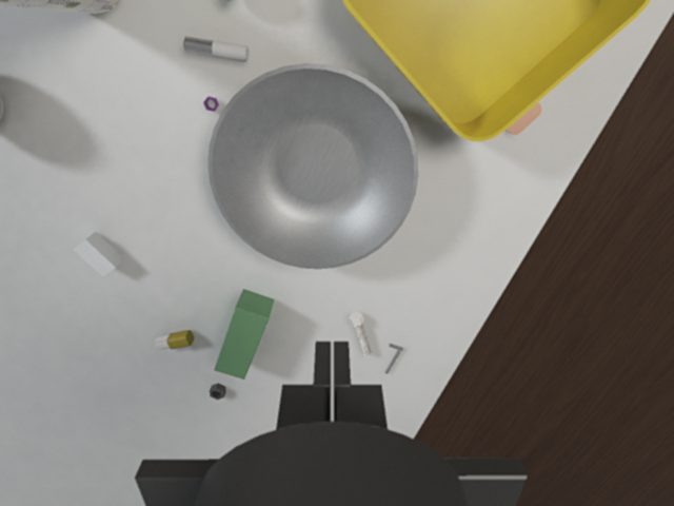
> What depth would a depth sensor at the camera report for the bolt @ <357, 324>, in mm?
392 mm
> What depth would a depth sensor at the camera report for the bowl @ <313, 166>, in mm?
327 mm
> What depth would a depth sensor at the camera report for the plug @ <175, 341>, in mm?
407 mm
